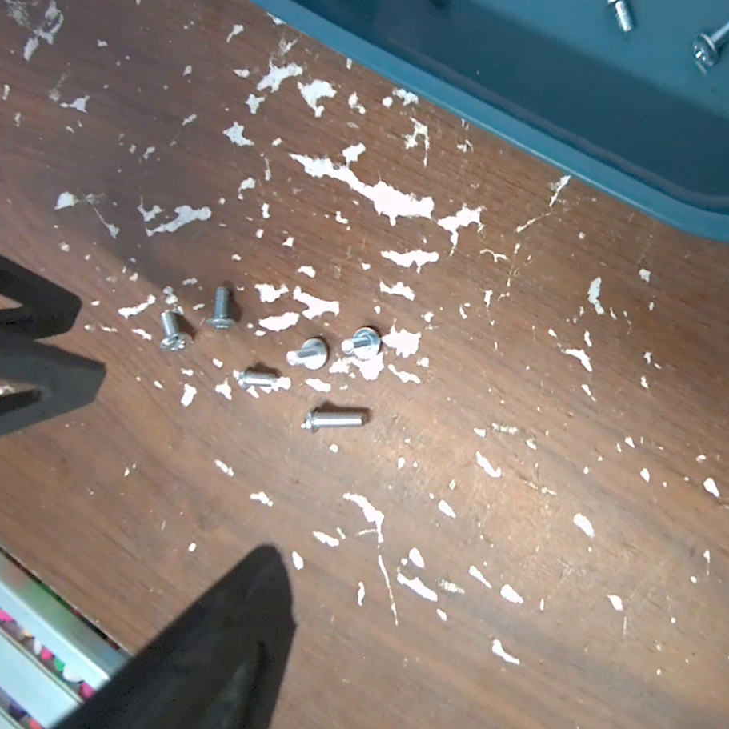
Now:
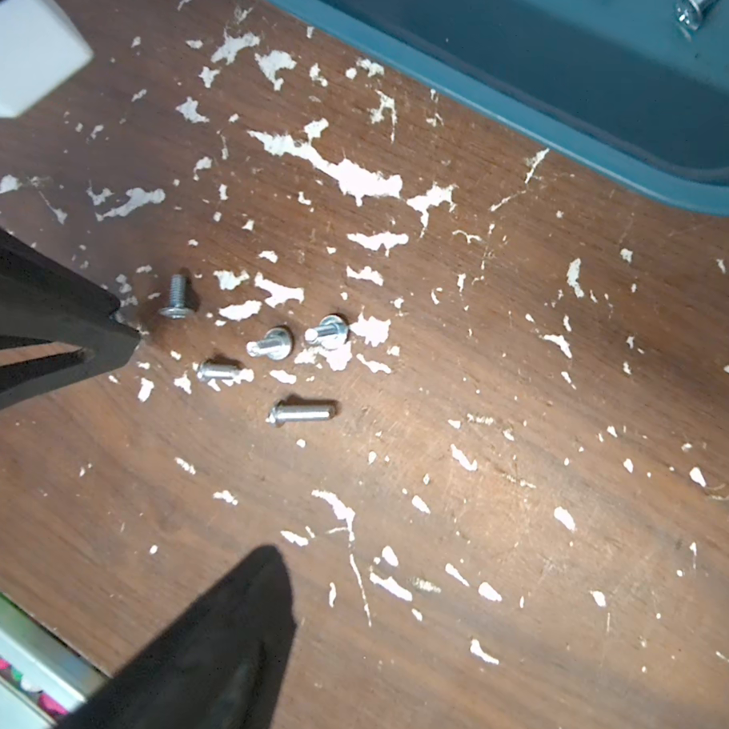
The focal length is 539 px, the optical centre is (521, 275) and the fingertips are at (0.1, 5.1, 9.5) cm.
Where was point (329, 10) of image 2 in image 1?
[363, 43]
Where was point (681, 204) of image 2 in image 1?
[694, 230]
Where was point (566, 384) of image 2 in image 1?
[586, 396]
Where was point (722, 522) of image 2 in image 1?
out of view
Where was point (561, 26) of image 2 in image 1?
[584, 60]
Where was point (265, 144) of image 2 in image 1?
[305, 166]
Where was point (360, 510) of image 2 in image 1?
[389, 513]
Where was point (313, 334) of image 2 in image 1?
[349, 345]
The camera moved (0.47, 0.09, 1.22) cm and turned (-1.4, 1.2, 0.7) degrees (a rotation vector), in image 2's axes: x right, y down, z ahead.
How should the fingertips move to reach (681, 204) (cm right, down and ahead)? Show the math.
Match in image 1: (694, 230)
Lens distortion: small, but non-square pixels can throw off triangulation
Estimated depth ≈ 11.9 cm
Right of the camera = (x − centre x) × depth / focal length = (681 − 521) × 11.9 / 539 = 3.5 cm
Down from the camera = (y − centre y) × depth / focal length = (204 − 275) × 11.9 / 539 = -1.6 cm
Offset = (right, down, depth) − fingertips = (3.5, -1.6, 11.9) − (0.1, 5.1, 9.5) = (3.4, -6.7, 2.4) cm
Between the fingers? no
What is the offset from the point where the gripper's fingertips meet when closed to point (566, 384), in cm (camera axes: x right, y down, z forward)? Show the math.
Match in image 1: (586, 396)
Lens distortion: small
Corrected for the turn = (586, 396) rotated by (1.4, -1.2, -0.7) degrees = (576, 381)
Shift in x = 576 − 566 = 10 px
Pixels from centre = 576 − 521 = 55 px
Depth = (focal length × move right − pixels from centre × move ahead) / shift = (539 × 0.47 − 55 × 1.22) / 10 = (253.33 − 67.1) / 10 = 186.23 / 10 = 18.6 cm
Right of the camera ≈ 1.5 cm
Down from the camera ≈ 3.5 cm
Offset = (right, down, depth) − fingertips = (1.5, 3.5, 18.6) − (0.1, 5.1, 9.5) = (1.4, -1.6, 9.1) cm
Between the fingers? no
